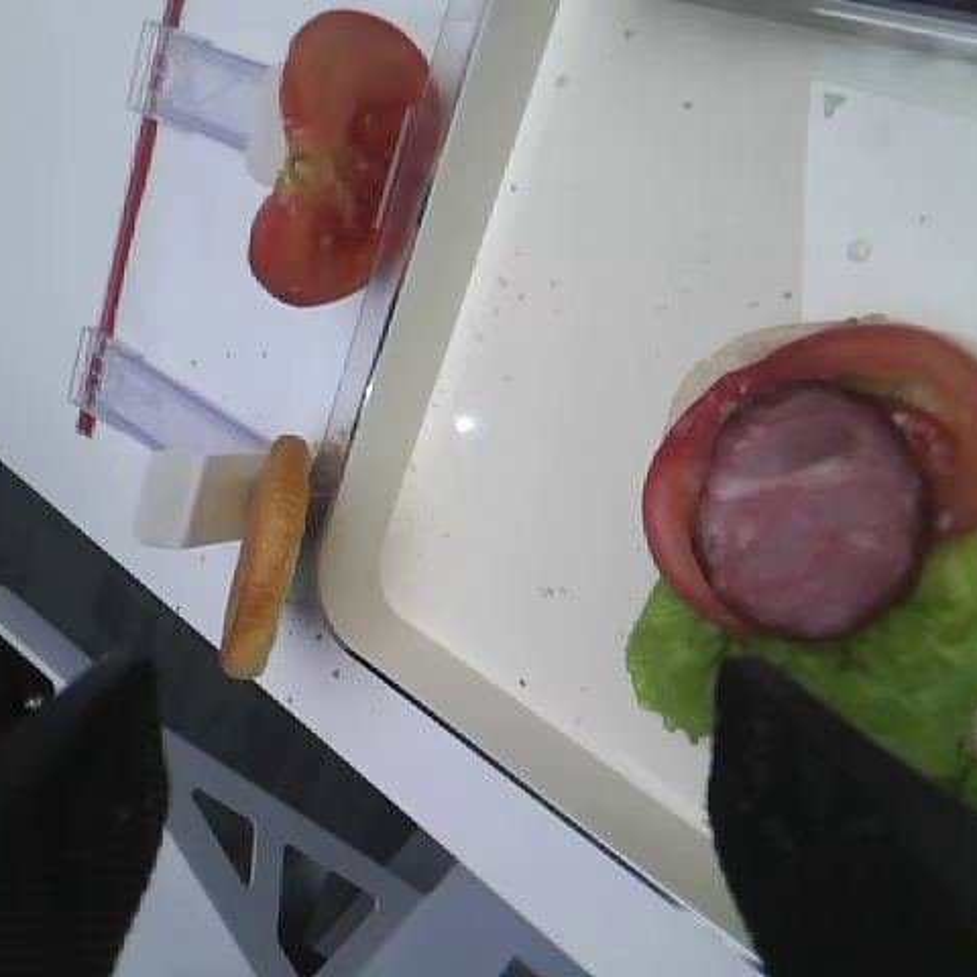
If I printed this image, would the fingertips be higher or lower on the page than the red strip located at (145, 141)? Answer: lower
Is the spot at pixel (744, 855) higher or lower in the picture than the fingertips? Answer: lower
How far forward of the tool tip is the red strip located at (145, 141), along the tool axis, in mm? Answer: 358
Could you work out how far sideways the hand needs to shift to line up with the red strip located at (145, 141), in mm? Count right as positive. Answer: -126
